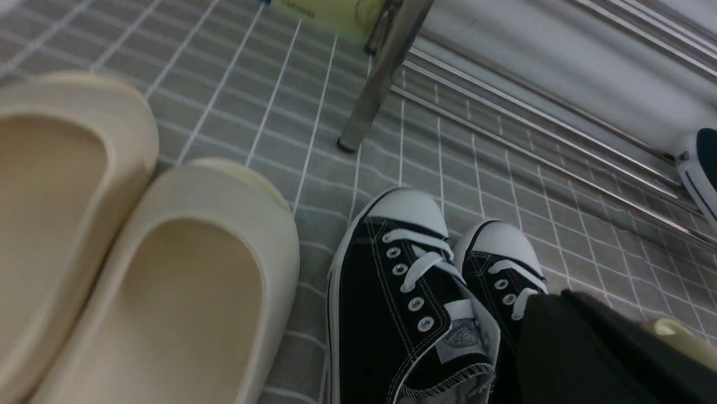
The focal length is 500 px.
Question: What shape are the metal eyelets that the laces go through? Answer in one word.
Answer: Round

Question: distance from camera to the spot at (126, 252)?
Answer: ~9 in

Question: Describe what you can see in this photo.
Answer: A pair of black canvas shoes with white toe caps and laces sits in the middle, next to a pair of cream-colored slip-on shoes on the left. Behind them is a metal rack with long horizontal bars, and part of another dark shoe with a white sole shows at the right edge. A dark, blurry object covers part of the lower right.

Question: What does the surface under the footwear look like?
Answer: It is a gray surface with a grid of white lines.

Question: Which lies at the greater depth: the spot at (488, 45) or the sneakers at (392, 314)?
Answer: the spot at (488, 45)

Question: What's the distance from my viewpoint to the spot at (344, 376)?
Answer: ~11 in

Question: How far is the sneakers at (392, 314) to the spot at (326, 117)?
Answer: ~10 in

